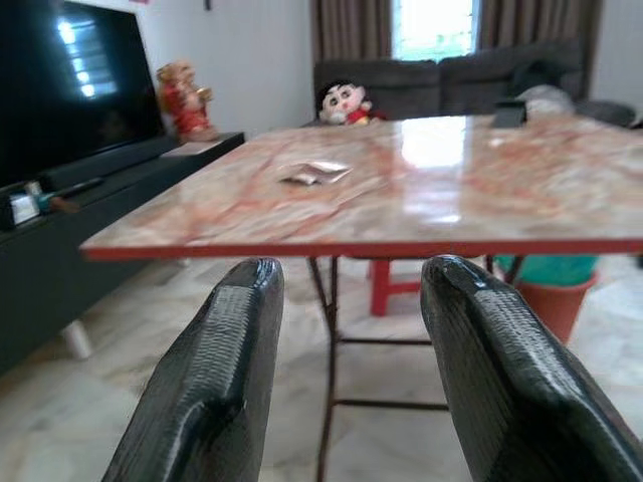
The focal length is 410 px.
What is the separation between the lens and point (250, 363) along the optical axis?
61 mm

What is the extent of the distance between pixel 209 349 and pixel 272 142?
1028mm

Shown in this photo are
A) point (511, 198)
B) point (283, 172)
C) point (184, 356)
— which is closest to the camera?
point (184, 356)

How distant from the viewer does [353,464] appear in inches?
37.70

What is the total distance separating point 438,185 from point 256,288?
0.54 m

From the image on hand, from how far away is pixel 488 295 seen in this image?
0.237ft

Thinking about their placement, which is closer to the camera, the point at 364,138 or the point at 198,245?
the point at 198,245

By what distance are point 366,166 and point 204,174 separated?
1.035ft

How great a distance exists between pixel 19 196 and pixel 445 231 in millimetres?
1185

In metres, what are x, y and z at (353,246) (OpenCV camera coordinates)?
(0.029, 0.009, 0.430)

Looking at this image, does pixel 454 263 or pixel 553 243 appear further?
pixel 553 243

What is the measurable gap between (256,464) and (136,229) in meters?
0.54

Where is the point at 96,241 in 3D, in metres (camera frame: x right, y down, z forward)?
(-0.284, 0.004, 0.507)

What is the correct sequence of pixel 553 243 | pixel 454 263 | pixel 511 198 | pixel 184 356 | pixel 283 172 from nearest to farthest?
pixel 184 356, pixel 454 263, pixel 553 243, pixel 511 198, pixel 283 172

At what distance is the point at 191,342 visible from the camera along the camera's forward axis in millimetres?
63

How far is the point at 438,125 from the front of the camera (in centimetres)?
105.9

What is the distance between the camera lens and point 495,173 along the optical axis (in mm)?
610

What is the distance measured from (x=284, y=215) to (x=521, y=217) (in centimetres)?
27.9

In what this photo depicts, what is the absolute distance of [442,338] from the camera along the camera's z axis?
87 millimetres

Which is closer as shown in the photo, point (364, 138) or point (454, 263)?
point (454, 263)

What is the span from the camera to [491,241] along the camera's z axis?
1.331 feet

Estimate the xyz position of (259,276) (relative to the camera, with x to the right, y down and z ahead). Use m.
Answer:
(-0.013, 0.008, 0.080)

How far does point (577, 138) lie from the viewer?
783 millimetres
